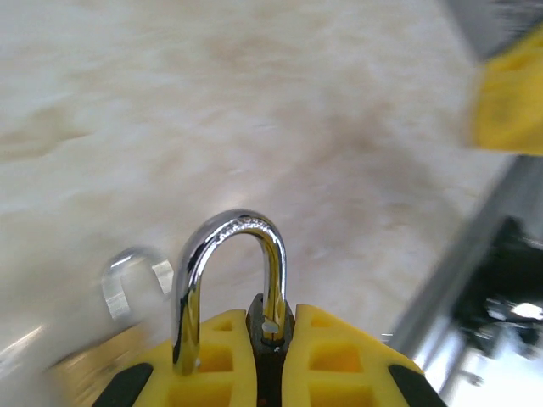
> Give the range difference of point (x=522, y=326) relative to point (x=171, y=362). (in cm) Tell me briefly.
Looks like 34cm.
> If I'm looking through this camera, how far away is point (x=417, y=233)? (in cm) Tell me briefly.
Roughly 35cm.
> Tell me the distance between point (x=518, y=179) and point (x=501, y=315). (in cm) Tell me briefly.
Roughly 24cm.
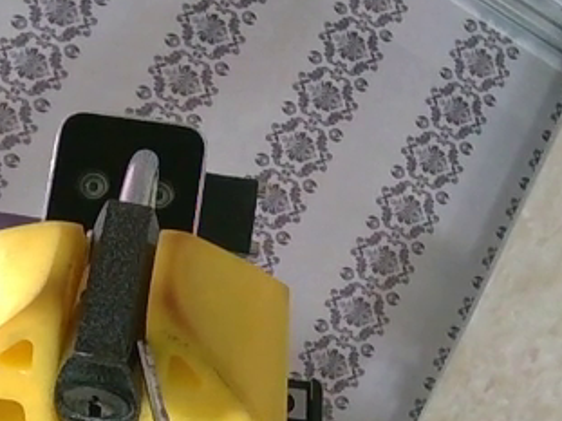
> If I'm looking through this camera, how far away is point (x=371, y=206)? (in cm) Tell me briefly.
Roughly 75cm.
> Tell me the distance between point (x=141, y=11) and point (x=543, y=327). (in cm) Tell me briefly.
Roughly 46cm.
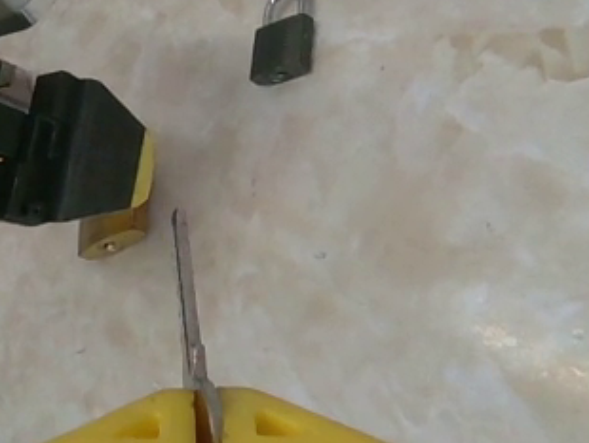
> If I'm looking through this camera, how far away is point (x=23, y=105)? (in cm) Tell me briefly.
Roughly 29cm.
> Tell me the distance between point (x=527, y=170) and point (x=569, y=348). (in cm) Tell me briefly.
Roughly 6cm.
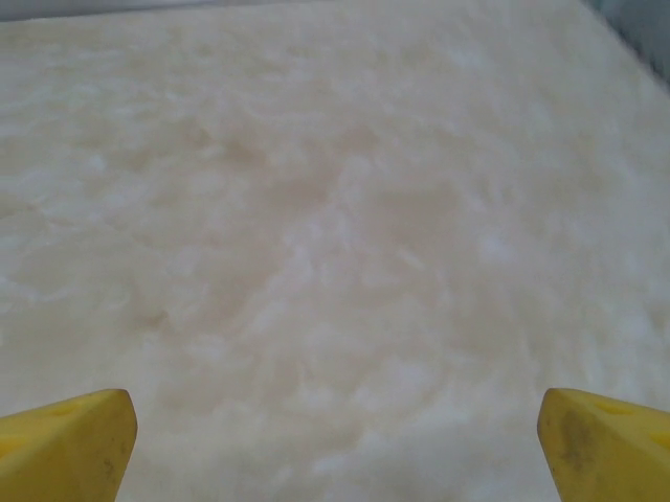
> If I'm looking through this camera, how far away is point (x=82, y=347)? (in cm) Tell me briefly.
Roughly 21cm.
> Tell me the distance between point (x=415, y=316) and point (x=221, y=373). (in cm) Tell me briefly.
Roughly 10cm.
